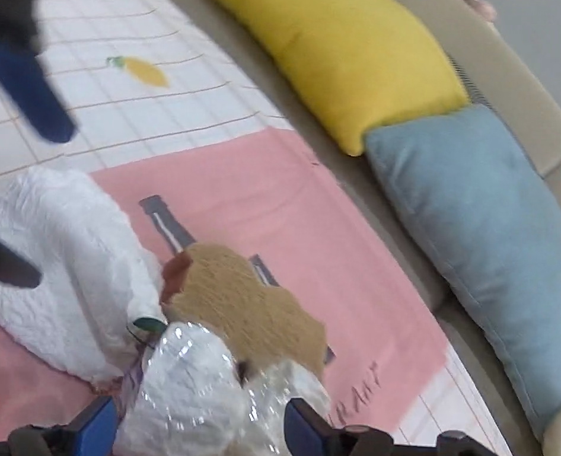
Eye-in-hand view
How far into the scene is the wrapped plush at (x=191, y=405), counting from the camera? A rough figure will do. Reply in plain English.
Approximately 171 millimeters.
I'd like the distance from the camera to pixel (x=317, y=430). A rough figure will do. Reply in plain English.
Depth: 103 millimeters.
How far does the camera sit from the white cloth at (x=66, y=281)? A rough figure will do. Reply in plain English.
It's roughly 213 millimeters from the lens.
